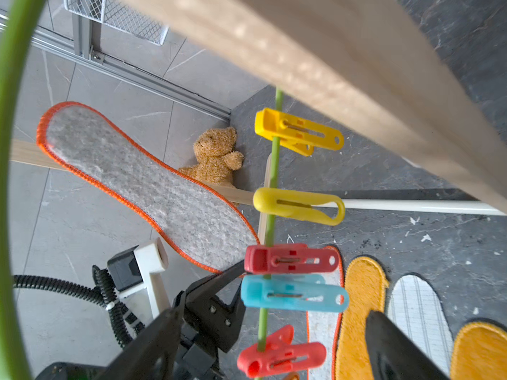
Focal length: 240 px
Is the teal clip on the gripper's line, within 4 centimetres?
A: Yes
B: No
A
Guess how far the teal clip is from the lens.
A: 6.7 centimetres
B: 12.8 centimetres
B
